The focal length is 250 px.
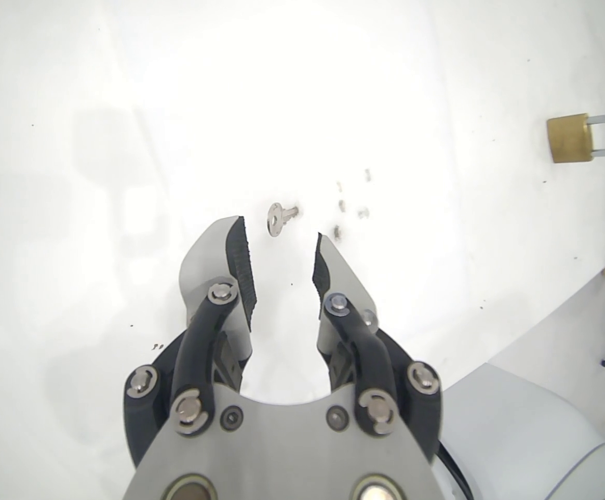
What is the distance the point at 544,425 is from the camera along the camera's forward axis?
28.7 cm

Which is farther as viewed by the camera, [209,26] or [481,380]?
[481,380]

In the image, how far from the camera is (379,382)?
2.64 inches

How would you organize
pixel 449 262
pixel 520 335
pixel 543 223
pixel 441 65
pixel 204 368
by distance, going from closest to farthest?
pixel 204 368, pixel 441 65, pixel 449 262, pixel 543 223, pixel 520 335

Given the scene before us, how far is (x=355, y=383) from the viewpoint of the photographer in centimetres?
6.7

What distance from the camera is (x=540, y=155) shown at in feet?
0.768

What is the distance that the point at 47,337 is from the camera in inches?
5.18

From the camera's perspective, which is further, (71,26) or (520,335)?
(520,335)

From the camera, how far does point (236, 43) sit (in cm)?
13.2

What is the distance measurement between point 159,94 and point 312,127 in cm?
8.9

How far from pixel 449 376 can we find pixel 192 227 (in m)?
0.282

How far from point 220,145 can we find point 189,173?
0.024 m

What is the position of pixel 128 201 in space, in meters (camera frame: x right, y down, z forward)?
(-0.097, -0.027, 0.132)

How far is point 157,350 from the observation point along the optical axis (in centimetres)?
15.4

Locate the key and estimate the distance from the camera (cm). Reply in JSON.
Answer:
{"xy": [278, 218], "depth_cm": 15.8}

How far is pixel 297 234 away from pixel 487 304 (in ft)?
0.714

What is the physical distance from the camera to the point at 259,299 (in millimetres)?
169

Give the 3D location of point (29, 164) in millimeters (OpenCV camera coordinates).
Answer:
(-141, -44, 112)
